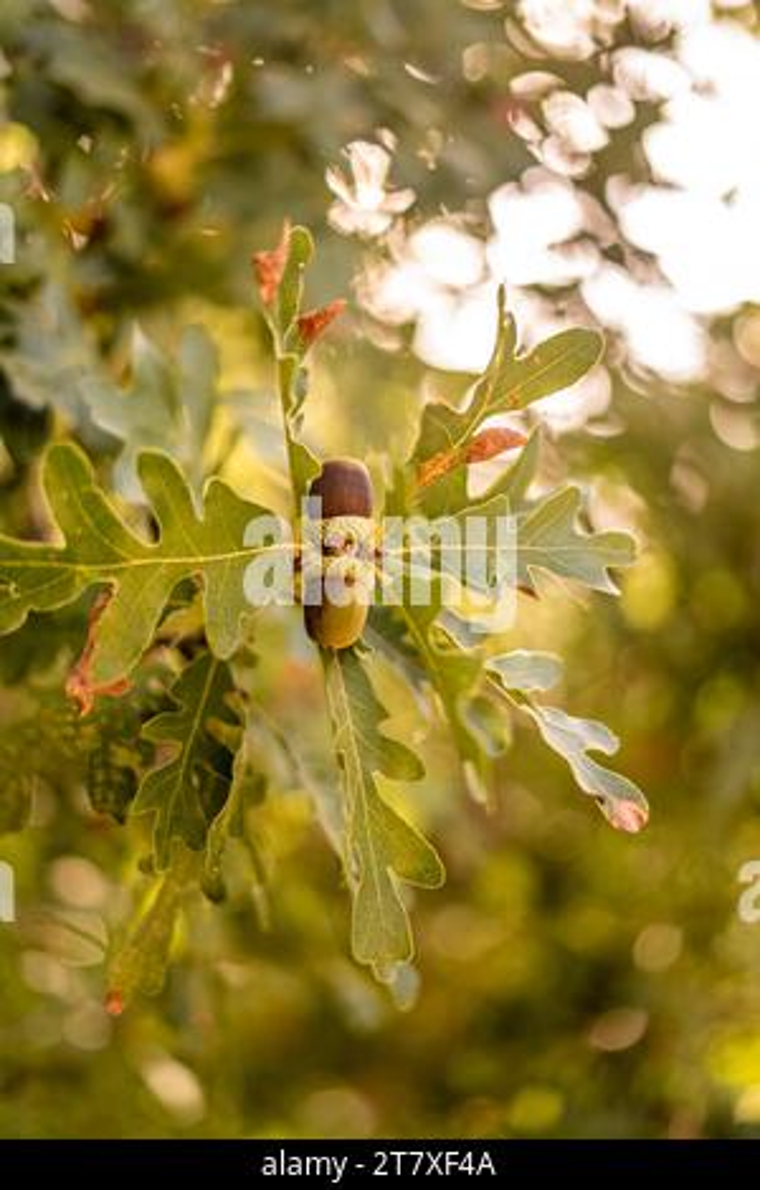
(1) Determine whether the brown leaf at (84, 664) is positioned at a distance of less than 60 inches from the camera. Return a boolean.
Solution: True
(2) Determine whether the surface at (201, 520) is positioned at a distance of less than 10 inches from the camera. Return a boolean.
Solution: False
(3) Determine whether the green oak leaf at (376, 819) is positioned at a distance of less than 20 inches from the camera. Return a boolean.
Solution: False
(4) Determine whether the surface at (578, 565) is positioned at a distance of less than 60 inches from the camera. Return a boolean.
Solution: True
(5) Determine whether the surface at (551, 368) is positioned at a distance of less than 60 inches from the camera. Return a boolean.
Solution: True
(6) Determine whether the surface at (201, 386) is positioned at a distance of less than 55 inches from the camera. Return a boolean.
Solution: True
